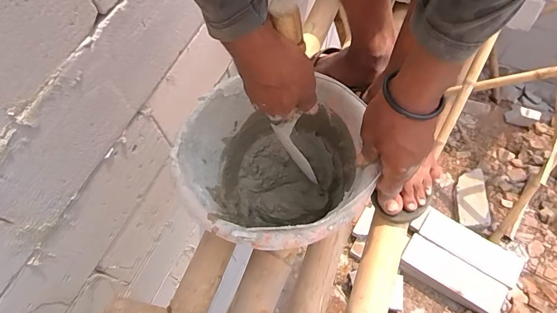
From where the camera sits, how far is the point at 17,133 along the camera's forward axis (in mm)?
509

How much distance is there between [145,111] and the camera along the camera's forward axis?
0.768 meters

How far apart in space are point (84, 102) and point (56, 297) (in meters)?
0.404

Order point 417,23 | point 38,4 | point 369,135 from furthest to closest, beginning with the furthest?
point 38,4
point 369,135
point 417,23

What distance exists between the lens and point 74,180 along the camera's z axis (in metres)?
0.651

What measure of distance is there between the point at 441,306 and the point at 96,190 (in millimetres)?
2552

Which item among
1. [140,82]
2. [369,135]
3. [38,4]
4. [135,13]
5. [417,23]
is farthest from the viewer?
[140,82]

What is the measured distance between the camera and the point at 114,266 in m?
0.890

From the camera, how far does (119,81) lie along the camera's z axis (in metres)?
0.653

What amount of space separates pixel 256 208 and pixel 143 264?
0.603 metres

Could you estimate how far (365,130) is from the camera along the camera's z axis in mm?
382

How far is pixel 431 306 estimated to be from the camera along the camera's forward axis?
8.450ft

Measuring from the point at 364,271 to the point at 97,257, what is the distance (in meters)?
0.589

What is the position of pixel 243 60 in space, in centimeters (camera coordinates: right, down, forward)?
(-3.2, -8.9, 34.5)

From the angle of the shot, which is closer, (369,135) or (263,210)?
(369,135)

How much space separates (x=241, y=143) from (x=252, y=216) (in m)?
0.114

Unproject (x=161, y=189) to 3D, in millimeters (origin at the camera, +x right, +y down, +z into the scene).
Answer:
(-298, 83, 948)

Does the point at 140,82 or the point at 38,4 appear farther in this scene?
the point at 140,82

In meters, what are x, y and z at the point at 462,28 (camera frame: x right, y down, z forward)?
(0.139, -0.097, 0.282)

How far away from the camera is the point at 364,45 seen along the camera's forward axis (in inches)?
24.01

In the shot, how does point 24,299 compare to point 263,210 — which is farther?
point 24,299

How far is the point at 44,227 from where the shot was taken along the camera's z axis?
0.626 m

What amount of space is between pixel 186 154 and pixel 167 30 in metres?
0.361
